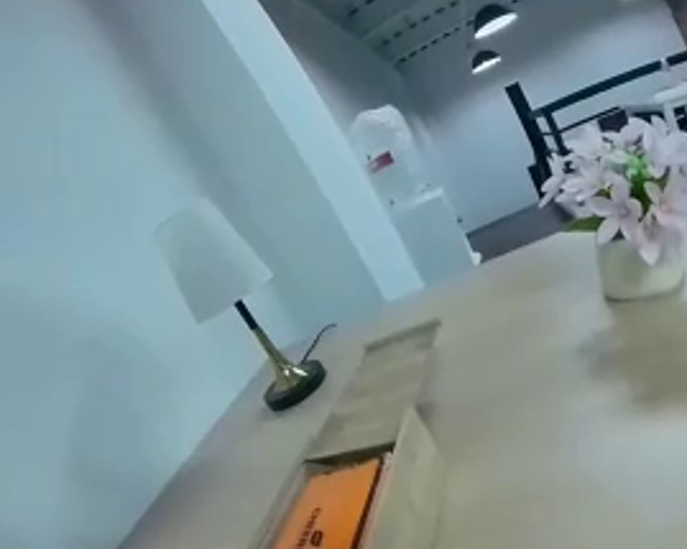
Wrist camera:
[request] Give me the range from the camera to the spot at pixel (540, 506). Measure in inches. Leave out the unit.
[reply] 9.1
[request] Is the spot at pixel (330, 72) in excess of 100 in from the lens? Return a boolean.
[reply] True
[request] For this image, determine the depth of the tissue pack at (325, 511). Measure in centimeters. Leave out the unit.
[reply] 23.6
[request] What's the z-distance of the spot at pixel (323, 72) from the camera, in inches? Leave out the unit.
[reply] 130.5
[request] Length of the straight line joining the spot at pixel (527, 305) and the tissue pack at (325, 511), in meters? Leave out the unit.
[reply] 0.434
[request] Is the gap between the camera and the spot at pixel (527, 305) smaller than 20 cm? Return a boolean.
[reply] False
